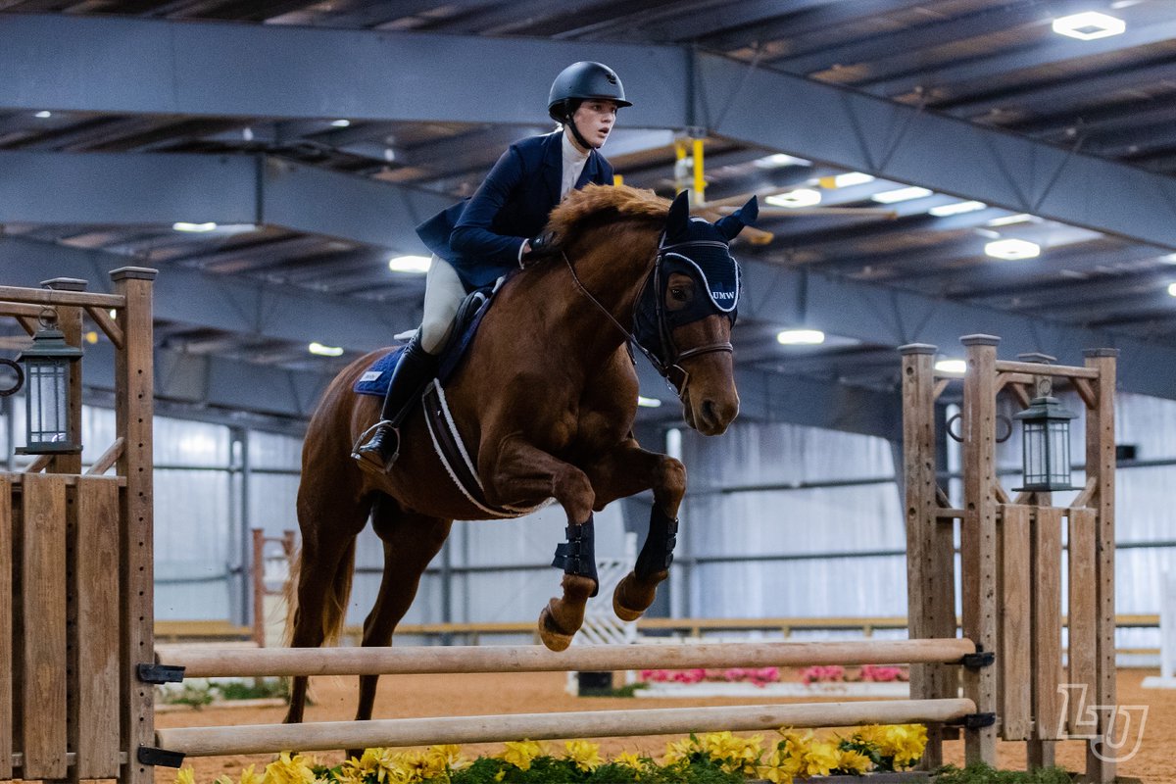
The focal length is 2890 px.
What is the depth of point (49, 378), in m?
7.863
